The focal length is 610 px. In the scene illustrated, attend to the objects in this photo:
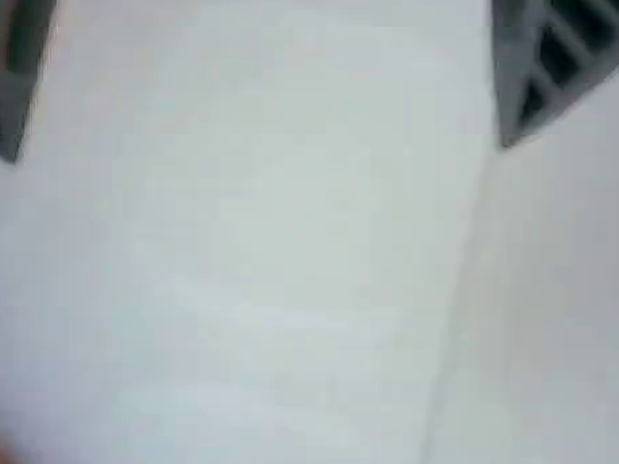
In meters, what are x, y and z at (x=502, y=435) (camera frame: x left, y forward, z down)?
(-0.066, 0.207, 0.069)

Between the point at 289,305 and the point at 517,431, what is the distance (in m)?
0.088

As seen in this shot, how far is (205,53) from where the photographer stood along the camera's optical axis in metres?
0.236

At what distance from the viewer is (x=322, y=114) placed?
232 millimetres

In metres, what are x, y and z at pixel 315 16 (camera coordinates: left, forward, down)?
(-0.002, 0.240, -0.083)

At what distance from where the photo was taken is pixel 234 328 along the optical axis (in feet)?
0.707

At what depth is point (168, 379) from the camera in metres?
0.209

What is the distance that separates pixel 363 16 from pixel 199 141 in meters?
0.080

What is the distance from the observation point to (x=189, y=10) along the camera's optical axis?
241 millimetres

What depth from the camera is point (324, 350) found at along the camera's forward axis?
0.215 metres

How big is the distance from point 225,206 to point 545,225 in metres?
0.117

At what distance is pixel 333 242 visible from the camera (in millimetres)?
223

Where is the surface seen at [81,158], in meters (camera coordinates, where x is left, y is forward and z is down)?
(0.084, 0.223, -0.027)

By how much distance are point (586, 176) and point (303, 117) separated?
10.6 centimetres

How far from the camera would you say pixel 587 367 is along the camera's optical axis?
0.699ft

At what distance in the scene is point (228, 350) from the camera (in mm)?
213

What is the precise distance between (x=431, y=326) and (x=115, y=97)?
144 mm
